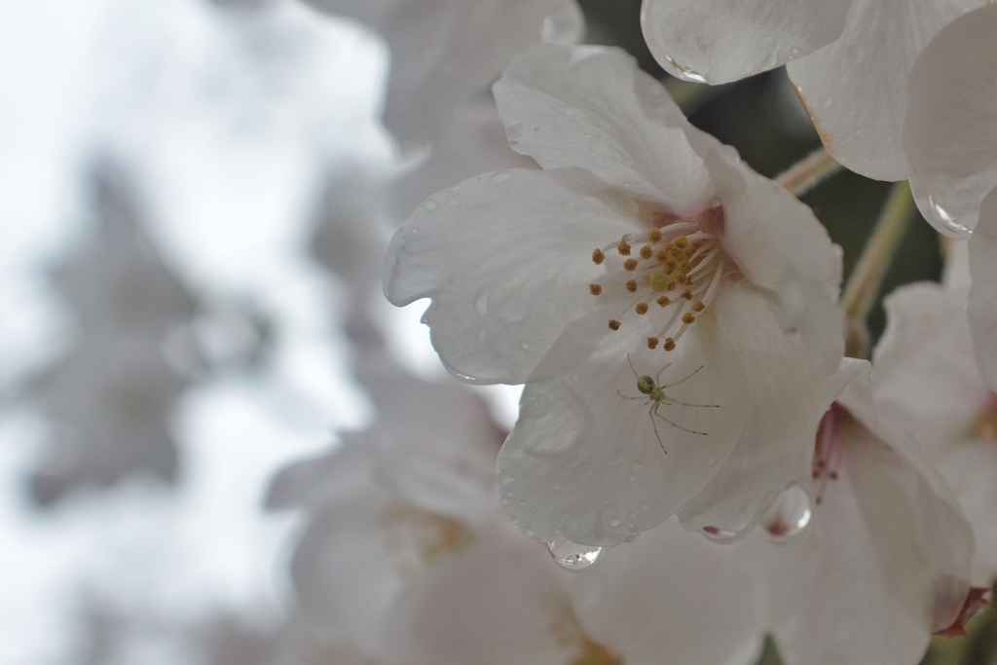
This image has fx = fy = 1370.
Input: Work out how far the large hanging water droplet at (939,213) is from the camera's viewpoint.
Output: ~7.3 cm.
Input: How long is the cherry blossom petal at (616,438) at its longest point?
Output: ~1.6 cm.
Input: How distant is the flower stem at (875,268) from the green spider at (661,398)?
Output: ~2.0 cm.
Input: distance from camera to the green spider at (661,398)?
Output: ~8.2 cm.
